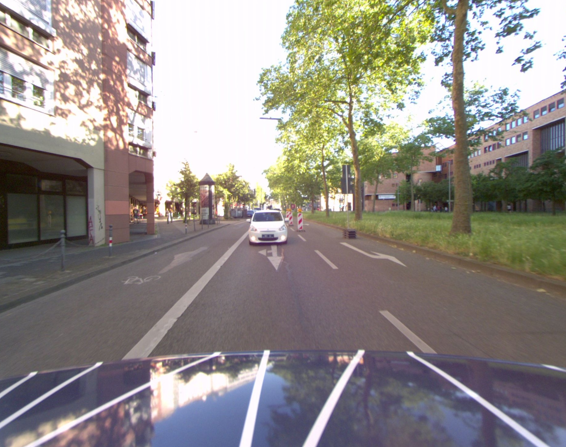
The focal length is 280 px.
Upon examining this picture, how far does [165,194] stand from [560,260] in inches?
2274

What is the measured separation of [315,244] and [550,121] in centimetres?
6244

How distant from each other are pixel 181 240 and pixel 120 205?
366 centimetres

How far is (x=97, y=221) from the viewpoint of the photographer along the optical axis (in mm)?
10729

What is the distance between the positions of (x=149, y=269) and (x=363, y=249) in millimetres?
8040

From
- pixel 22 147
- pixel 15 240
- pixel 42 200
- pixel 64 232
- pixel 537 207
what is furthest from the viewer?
pixel 537 207

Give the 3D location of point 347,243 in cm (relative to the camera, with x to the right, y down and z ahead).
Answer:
(296, 92, 1324)

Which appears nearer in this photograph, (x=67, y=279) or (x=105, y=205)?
(x=67, y=279)

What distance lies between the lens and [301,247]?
12.3 meters

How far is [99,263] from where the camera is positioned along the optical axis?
8546mm

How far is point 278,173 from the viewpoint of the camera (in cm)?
5975

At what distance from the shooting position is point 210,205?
27630 mm

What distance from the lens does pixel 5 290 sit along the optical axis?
5597 millimetres

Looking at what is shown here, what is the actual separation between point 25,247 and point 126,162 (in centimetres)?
508

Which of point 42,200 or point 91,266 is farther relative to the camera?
point 42,200

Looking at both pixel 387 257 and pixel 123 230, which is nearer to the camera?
pixel 387 257

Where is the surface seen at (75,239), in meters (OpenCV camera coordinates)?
(-9.82, 0.75, 12.65)

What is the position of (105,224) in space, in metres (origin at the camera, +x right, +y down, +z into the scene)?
(-7.29, 0.04, 11.03)

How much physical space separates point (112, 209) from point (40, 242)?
3.23 meters

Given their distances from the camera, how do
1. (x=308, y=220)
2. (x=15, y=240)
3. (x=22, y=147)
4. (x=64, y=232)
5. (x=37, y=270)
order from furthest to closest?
1. (x=308, y=220)
2. (x=64, y=232)
3. (x=15, y=240)
4. (x=22, y=147)
5. (x=37, y=270)

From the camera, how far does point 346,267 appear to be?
8.20 m

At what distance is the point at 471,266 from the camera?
7311mm

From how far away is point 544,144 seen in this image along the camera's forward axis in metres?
55.4
